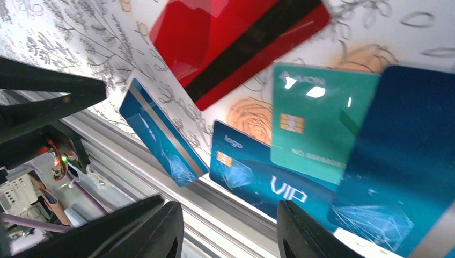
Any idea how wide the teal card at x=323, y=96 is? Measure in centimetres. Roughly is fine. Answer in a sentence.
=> To fit around the teal card at x=323, y=96, the fingers should spread 4 centimetres.
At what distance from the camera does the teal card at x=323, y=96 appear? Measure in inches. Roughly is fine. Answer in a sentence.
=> The camera is separated from the teal card at x=323, y=96 by 4 inches.
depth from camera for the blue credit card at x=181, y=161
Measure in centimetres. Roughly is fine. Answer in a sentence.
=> The blue credit card at x=181, y=161 lies at roughly 18 centimetres from the camera.
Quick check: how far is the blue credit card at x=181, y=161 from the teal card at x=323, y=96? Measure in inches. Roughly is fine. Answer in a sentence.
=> The 3D distance between the blue credit card at x=181, y=161 and the teal card at x=323, y=96 comes to 5 inches.
